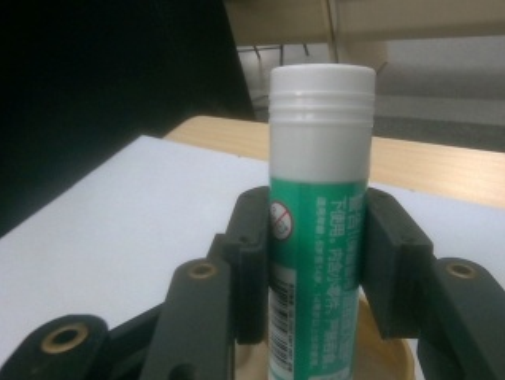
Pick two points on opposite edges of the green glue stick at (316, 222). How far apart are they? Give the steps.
True size ≈ 2.2 cm
Opposite edges: (271, 222), (363, 223)
Size in the image = √((363 − 271)² + (223 − 222)²) = 92 px
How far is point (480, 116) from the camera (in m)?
1.480
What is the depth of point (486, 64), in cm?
180.4
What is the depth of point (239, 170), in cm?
38.1
